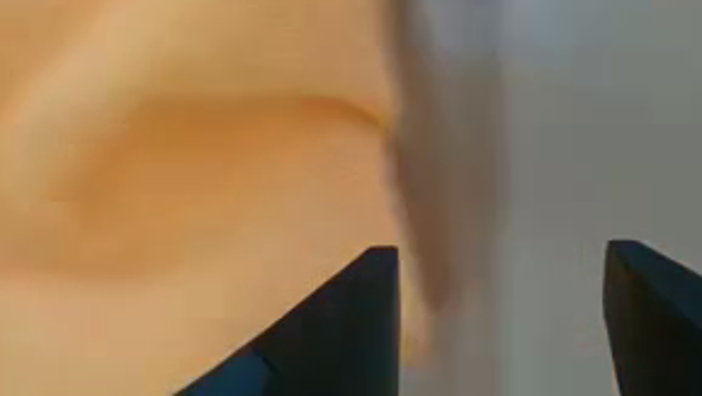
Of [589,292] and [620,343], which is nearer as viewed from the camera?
[620,343]

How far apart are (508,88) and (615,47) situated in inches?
0.83

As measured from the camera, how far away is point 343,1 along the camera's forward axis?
0.152 m

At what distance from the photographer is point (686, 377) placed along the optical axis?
0.078m

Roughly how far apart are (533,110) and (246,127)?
0.193 ft

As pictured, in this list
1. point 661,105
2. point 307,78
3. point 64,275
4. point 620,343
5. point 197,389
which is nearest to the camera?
point 197,389

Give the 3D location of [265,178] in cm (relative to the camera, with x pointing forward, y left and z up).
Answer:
(16.7, 1.7, 0.4)

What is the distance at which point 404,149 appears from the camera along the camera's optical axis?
0.510ft

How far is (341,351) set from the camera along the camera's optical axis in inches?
2.96

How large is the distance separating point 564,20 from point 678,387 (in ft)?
0.260

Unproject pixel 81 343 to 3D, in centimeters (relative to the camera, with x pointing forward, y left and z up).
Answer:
(19.3, 6.2, -3.4)

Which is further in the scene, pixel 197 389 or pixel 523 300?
pixel 523 300

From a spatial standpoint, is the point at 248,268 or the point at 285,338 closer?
the point at 285,338

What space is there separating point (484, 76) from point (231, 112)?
0.053m

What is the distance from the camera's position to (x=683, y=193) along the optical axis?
140mm

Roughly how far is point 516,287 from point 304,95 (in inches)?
2.24

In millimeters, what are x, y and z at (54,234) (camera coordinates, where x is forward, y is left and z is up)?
(188, 67, -8)

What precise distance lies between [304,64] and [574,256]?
0.065 m

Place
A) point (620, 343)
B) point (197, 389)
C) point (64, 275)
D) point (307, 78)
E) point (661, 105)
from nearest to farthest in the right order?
point (197, 389) < point (620, 343) < point (661, 105) < point (307, 78) < point (64, 275)

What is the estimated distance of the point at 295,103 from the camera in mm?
160

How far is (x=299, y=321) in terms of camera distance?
81 millimetres

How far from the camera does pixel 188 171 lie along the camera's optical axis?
0.564 feet

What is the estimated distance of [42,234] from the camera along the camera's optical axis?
0.189 meters
